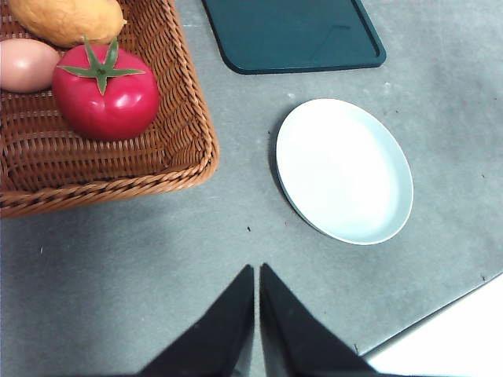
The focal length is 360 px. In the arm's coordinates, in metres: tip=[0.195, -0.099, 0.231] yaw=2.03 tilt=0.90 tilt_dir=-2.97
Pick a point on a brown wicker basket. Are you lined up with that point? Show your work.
Brown wicker basket: pixel (185, 118)
Spot straight below the gripper: (175, 337)
Gap right in the picture ≈ -0.018 m (measured in the arm's xy plane; from this camera angle, the point appears right of the landing spot)
Gap up in the picture ≈ 0.183 m
Picture right, in the arm's axes = (cos(yaw), sin(yaw)) = (cos(2.03), sin(2.03)) = (-0.443, 0.896)
Picture up, in the arm's axes = (-sin(yaw), cos(yaw)) = (-0.896, -0.443)
Move = gap right × picture right + gap up × picture up = -0.018 × (-0.443, 0.896) + 0.183 × (-0.896, -0.443) = (-0.156, -0.097) m
Target = tip + move = (0.195, -0.099) + (-0.156, -0.097) = (0.039, -0.196) m
Distance to move = √((-0.156)² + (-0.097)²) = 0.184 m
Lined up (within 0.02 m)? 0.184 ≥ 0.02, so no
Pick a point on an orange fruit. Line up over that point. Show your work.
Orange fruit: pixel (67, 17)
Spot straight below the gripper: (175, 337)
Gap right in the picture ≈ -0.129 m
Gap up in the picture ≈ 0.247 m
Picture right, in the arm's axes = (cos(yaw), sin(yaw)) = (cos(2.03), sin(2.03)) = (-0.443, 0.896)
Picture up, in the arm's axes = (-sin(yaw), cos(yaw)) = (-0.896, -0.443)
Move = gap right × picture right + gap up × picture up = -0.129 × (-0.443, 0.896) + 0.247 × (-0.896, -0.443) = (-0.164, -0.225) m
Target = tip + move = (0.195, -0.099) + (-0.164, -0.225) = (0.031, -0.324) m
Distance to move = √((-0.164)² + (-0.225)²) = 0.278 m
Lined up before the move (within 0.02 m)? 0.278 ≥ 0.02, so no
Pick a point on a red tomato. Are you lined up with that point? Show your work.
Red tomato: pixel (106, 93)
Spot straight below the gripper: (175, 337)
Gap right in the picture ≈ -0.083 m
Gap up in the picture ≈ 0.165 m
Picture right, in the arm's axes = (cos(yaw), sin(yaw)) = (cos(2.03), sin(2.03)) = (-0.443, 0.896)
Picture up, in the arm's axes = (-sin(yaw), cos(yaw)) = (-0.896, -0.443)
Move = gap right × picture right + gap up × picture up = -0.083 × (-0.443, 0.896) + 0.165 × (-0.896, -0.443) = (-0.111, -0.147) m
Target = tip + move = (0.195, -0.099) + (-0.111, -0.147) = (0.084, -0.246) m
Distance to move = √((-0.111)² + (-0.147)²) = 0.184 m
Lined up (within 0.02 m)? 0.184 ≥ 0.02, so no
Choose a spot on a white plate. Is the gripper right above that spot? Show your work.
White plate: pixel (345, 172)
Spot straight below the gripper: (175, 337)
Gap right in the picture ≈ 0.185 m
Gap up in the picture ≈ 0.192 m
Picture right, in the arm's axes = (cos(yaw), sin(yaw)) = (cos(2.03), sin(2.03)) = (-0.443, 0.896)
Picture up, in the arm's axes = (-sin(yaw), cos(yaw)) = (-0.896, -0.443)
Move = gap right × picture right + gap up × picture up = 0.185 × (-0.443, 0.896) + 0.192 × (-0.896, -0.443) = (-0.254, 0.081) m
Target = tip + move = (0.195, -0.099) + (-0.254, 0.081) = (-0.059, -0.018) m
Distance to move = √((-0.254)² + 0.081²) = 0.267 m
Lined up (within 0.02 m)? 0.267 ≥ 0.02, so no
